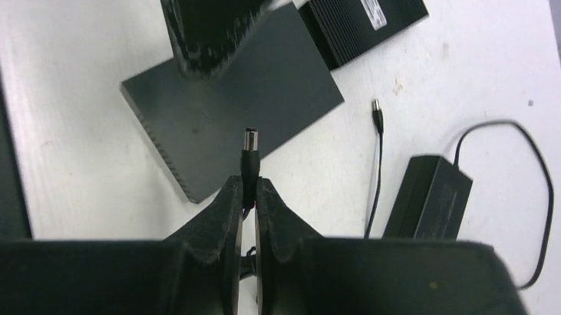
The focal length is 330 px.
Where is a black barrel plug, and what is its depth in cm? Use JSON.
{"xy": [249, 148], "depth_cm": 14.3}
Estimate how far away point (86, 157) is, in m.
0.233
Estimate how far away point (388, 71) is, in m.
0.356
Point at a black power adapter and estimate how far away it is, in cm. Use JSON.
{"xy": [427, 198], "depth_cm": 31.5}
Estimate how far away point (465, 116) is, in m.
0.403
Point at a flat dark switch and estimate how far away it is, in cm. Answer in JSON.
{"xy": [239, 117], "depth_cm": 25.4}
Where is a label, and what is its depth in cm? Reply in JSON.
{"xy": [373, 9], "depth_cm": 32.0}
